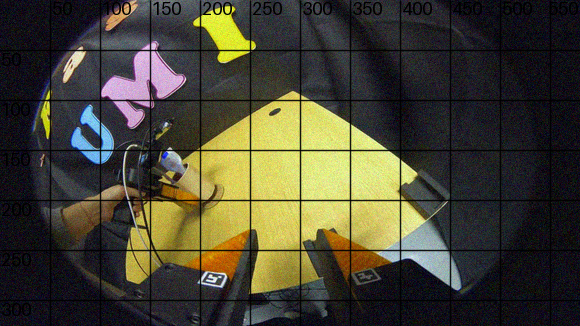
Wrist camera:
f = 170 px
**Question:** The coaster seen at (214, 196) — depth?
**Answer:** About 40.2 cm

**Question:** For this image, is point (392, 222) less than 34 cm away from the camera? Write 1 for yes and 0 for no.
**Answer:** 1

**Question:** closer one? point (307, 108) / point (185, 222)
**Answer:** Point (185, 222)

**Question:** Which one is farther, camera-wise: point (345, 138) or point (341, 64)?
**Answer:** Point (341, 64)

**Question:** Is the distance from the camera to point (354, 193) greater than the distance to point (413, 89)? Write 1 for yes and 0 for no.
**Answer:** 0

